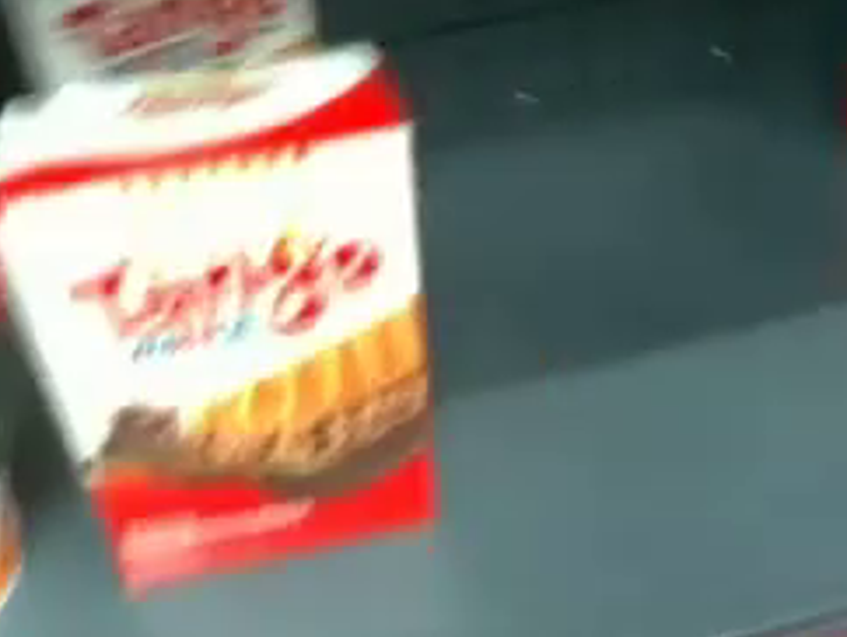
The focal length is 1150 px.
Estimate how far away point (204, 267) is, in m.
0.279
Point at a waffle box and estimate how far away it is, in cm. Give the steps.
Pixel: (197, 194)
Edge pixels: (33, 346), (421, 294)
Apparent size = sqrt((421 - 33)^2 + (346 - 294)^2) = 391 px
Real size ≈ 9.9 cm
Distance from the camera = focal length * real size / apparent size = 1150 * 9.9 / 391 = 29.1 cm
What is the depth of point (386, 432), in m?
0.330
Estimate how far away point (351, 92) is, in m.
0.278
